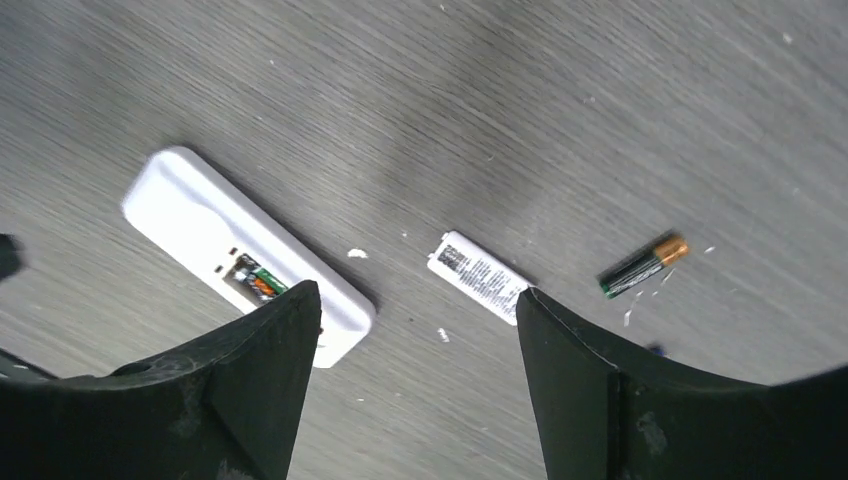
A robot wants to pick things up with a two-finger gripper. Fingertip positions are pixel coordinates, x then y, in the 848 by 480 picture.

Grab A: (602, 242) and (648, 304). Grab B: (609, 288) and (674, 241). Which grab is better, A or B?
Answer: A

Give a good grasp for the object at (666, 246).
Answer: [[623, 241], [658, 286]]

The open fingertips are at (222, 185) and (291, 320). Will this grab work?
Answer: No

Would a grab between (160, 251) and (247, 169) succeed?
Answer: Yes

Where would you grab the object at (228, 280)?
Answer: [[219, 303], [302, 204]]

